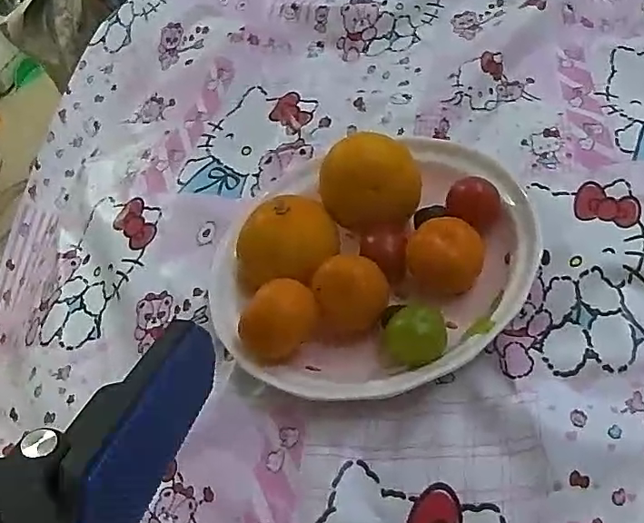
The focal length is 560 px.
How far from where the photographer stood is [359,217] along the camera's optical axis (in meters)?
0.339

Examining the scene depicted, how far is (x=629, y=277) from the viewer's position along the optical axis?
25.9 centimetres

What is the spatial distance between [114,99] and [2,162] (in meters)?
1.713

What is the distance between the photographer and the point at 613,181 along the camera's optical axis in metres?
0.303

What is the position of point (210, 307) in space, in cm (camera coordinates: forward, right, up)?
(34.8, -7.1, -3.0)

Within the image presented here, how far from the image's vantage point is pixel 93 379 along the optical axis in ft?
1.081

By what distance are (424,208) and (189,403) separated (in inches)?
9.99

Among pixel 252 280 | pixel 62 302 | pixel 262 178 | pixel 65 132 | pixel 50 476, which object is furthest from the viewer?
pixel 65 132

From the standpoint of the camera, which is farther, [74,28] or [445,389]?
[74,28]

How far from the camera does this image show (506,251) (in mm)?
304

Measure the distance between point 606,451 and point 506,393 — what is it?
0.182 ft

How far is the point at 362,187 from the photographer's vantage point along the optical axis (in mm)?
332

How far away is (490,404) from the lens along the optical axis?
25.1cm

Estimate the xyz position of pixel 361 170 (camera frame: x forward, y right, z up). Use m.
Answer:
(0.331, 0.024, 0.054)

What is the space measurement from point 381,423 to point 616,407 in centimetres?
11.2

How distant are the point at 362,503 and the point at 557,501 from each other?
0.289 ft

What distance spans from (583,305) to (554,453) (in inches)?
3.29

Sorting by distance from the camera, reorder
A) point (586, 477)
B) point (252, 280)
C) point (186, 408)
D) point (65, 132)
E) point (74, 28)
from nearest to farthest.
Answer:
1. point (186, 408)
2. point (586, 477)
3. point (252, 280)
4. point (65, 132)
5. point (74, 28)

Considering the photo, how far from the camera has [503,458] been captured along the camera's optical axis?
234 mm

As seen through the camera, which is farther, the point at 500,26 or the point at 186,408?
the point at 500,26

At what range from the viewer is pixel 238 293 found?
342mm

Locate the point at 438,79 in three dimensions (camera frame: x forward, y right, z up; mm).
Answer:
(413, 89, 141)
